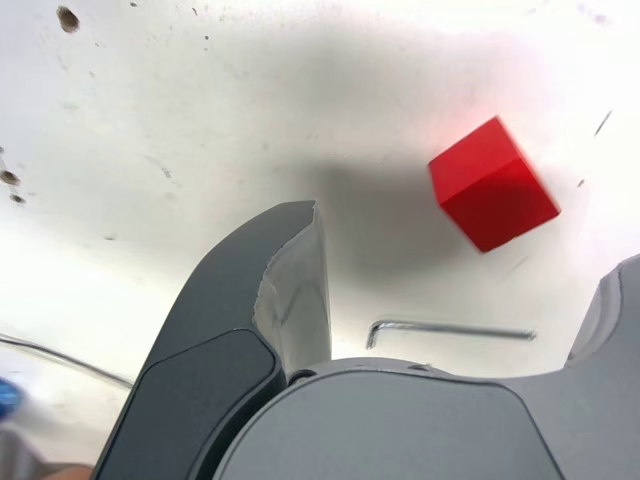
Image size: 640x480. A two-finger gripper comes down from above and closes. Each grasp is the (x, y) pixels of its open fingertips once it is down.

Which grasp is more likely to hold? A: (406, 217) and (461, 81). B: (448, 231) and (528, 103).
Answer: B

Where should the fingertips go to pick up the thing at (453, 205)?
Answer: [[431, 208], [545, 137]]

